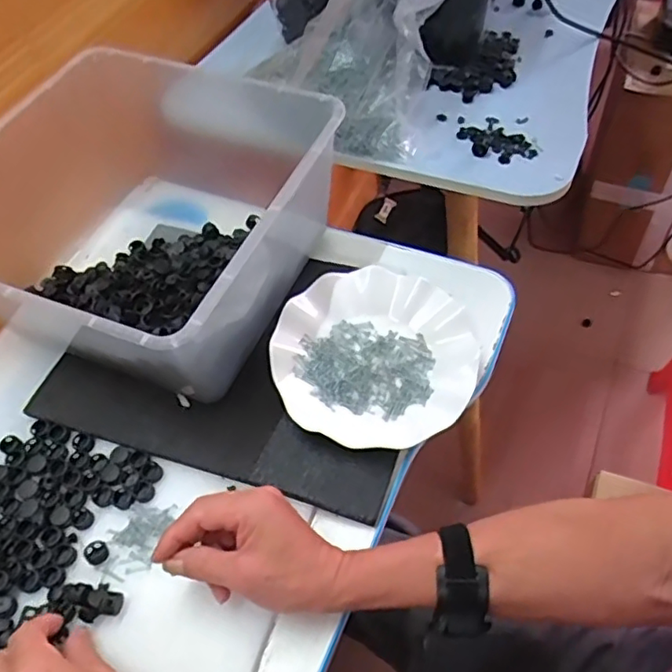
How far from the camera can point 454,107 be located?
69.2 centimetres

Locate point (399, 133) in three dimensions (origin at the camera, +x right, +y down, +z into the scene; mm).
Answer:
(68, -215, 643)

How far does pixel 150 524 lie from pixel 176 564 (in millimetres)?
83

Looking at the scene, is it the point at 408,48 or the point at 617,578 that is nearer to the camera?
the point at 617,578

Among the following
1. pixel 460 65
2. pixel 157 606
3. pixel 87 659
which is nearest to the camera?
pixel 87 659

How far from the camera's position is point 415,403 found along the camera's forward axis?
1.744 ft

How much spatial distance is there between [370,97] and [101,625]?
554 mm

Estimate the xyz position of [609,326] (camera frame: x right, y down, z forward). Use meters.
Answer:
(0.637, -0.021, 1.358)

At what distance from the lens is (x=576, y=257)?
1355 millimetres

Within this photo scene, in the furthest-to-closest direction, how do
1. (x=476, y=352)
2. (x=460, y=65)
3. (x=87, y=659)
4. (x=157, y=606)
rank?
1. (x=460, y=65)
2. (x=476, y=352)
3. (x=157, y=606)
4. (x=87, y=659)

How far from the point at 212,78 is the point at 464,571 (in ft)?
1.70

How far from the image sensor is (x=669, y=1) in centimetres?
111.2

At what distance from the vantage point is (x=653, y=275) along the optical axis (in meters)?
1.34

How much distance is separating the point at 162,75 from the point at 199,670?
0.56 metres

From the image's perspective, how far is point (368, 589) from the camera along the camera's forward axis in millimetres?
414

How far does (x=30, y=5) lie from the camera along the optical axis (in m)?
0.60

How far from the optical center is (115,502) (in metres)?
0.52

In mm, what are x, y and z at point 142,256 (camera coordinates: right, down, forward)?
(-201, -83, 649)

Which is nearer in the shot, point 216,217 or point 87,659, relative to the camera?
point 87,659

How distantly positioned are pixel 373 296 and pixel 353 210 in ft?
3.63

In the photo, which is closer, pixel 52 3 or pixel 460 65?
pixel 52 3

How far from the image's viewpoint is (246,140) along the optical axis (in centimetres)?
67.0

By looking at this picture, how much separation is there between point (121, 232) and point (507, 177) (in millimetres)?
433
